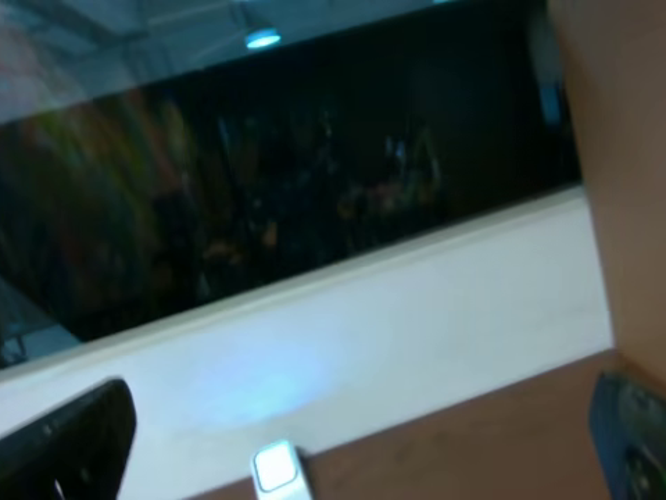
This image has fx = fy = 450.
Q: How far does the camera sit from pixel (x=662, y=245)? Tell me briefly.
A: 0.740 m or so.
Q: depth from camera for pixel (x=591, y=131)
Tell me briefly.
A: About 0.822 m.
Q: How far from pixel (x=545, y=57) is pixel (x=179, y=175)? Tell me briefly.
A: The distance is about 0.786 m.
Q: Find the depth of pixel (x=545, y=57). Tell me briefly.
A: Around 0.916 m.
